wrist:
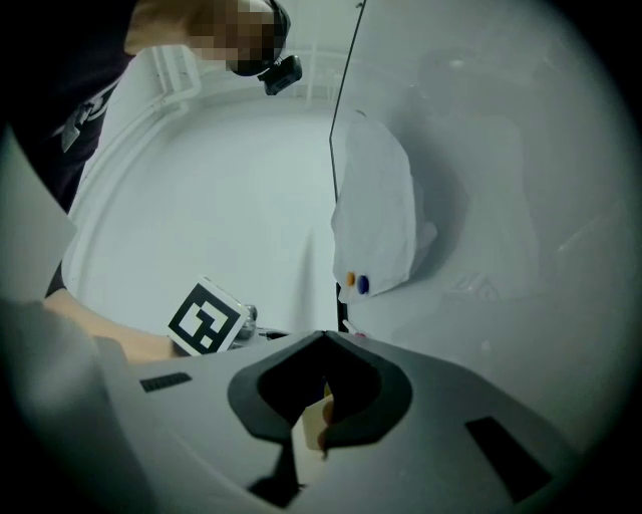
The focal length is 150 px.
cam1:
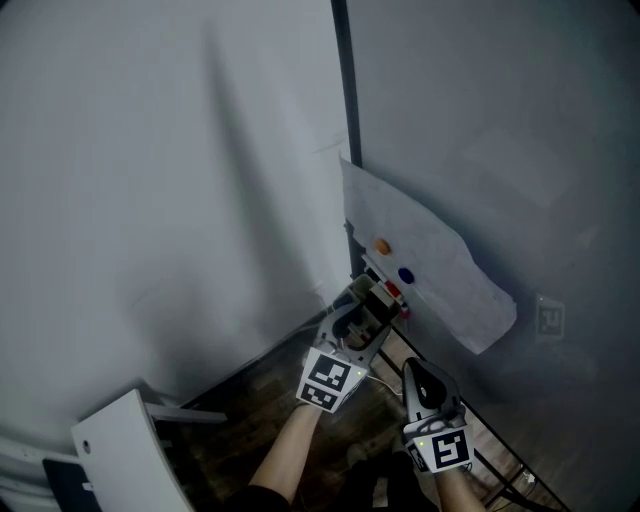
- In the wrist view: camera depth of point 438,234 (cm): 10.3
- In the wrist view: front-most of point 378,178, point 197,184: point 378,178
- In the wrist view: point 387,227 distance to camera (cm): 13.8
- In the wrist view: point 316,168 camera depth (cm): 93.3
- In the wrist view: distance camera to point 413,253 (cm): 9.7
